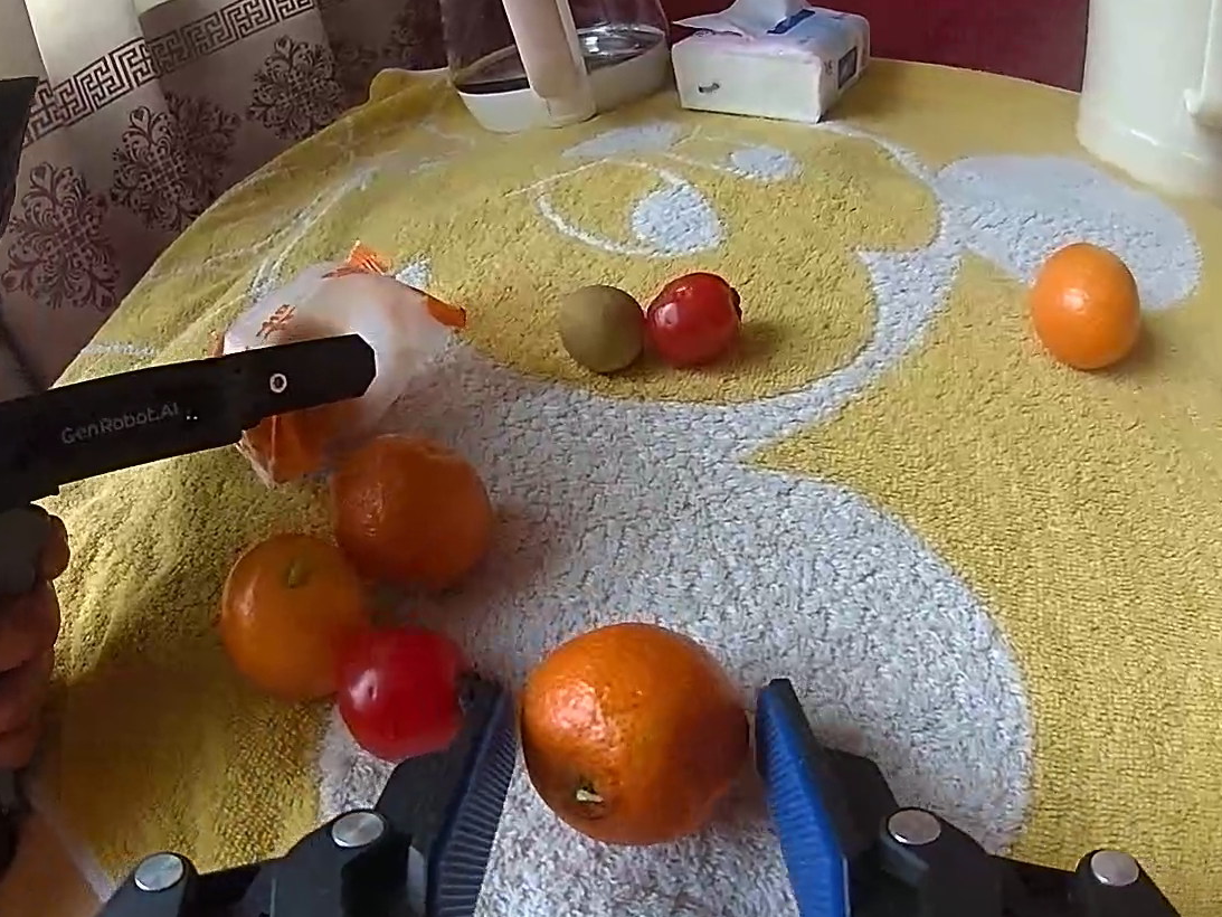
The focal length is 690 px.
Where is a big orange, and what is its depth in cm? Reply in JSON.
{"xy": [633, 731], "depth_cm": 10.3}
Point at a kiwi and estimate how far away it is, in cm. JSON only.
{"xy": [602, 327], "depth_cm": 20.1}
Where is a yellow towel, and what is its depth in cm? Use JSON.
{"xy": [1142, 522], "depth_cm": 14.6}
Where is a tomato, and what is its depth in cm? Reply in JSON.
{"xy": [400, 690], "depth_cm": 12.8}
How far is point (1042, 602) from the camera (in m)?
0.139
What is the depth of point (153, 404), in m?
0.121
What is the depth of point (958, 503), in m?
0.161
